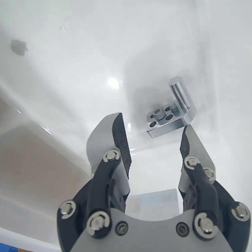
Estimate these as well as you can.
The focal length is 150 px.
[request] In this picture, how far from the camera is the shiny L-shaped metal bracket at pixel (169, 115)?
a: 27 cm
b: 12 cm
c: 58 cm
d: 6 cm
[reply] b
[request] For the surface at (225, 130) and the surface at (187, 64), how much farther from the camera is the first? I need it in centimeters. A rough figure will do.
[reply] 3 cm.
[request] distance from camera to the surface at (205, 200)?
a: 13 cm
b: 6 cm
c: 3 cm
[reply] b
[request] Estimate the distance from the camera to the surface at (144, 96).
a: 35 cm
b: 21 cm
c: 13 cm
[reply] c
[request] Could you estimate how far the surface at (32, 9) is from the camera?
a: 18 cm
b: 9 cm
[reply] b
[request] Are the camera and the surface at (15, 34) less than 21 cm apart?
a: Yes
b: No
[reply] a
